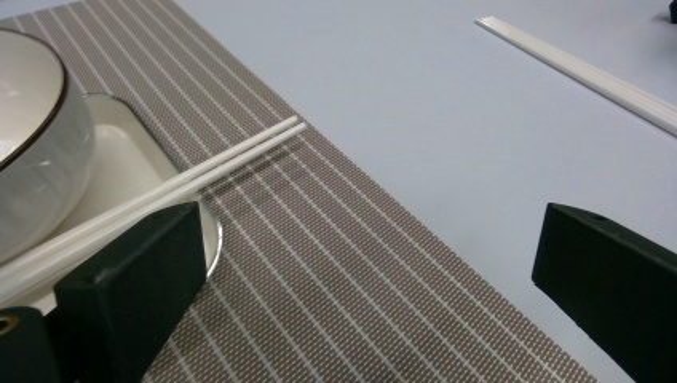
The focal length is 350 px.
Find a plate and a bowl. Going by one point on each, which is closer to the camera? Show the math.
Plate: at (130, 158), depth ≈ 19.5 cm
Bowl: at (32, 150), depth ≈ 11.6 cm
Depths: 11.6 < 19.5
Closer to the camera: bowl
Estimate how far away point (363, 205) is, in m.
0.191
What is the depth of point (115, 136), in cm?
20.4
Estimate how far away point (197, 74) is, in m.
0.249
